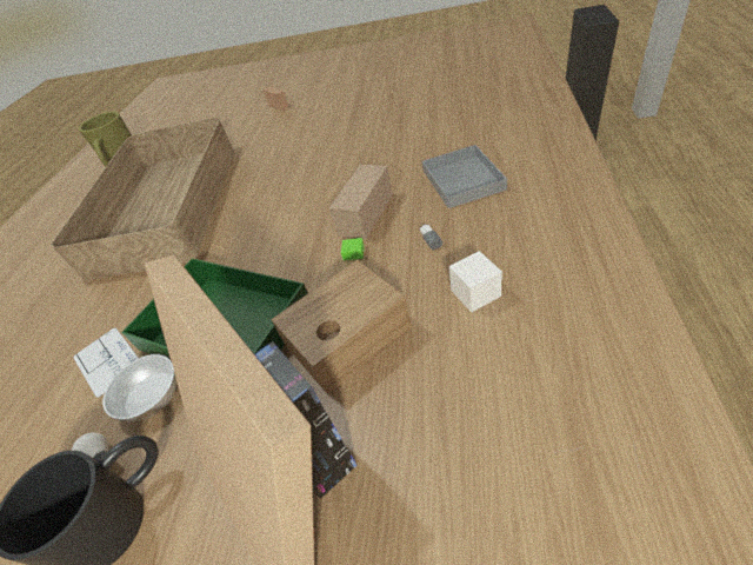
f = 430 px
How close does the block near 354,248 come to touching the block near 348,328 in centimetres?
5.5
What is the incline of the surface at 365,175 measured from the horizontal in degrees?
0
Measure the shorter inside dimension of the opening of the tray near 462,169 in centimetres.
8.0
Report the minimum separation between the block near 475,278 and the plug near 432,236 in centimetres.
6.6
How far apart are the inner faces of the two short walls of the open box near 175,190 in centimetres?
31.1
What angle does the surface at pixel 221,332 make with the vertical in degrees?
71
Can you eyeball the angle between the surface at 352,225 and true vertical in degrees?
0
